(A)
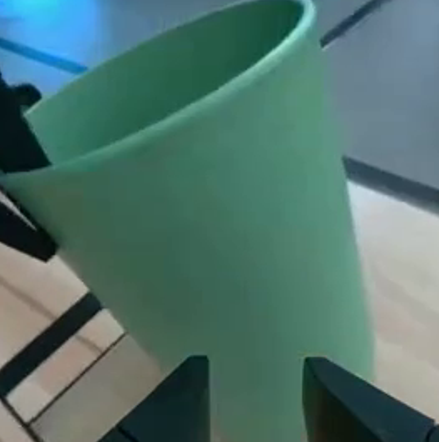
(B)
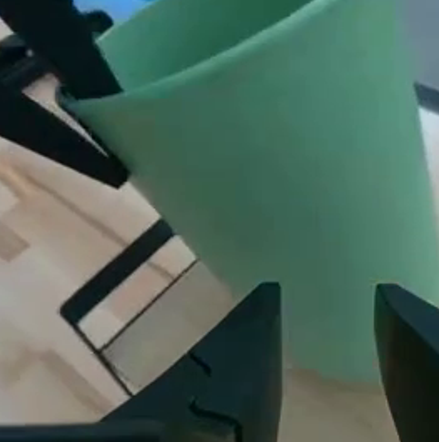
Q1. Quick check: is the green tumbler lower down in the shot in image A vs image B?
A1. yes

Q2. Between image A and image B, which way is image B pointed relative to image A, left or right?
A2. left

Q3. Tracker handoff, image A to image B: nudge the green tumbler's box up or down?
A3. up

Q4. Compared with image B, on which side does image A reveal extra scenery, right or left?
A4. right

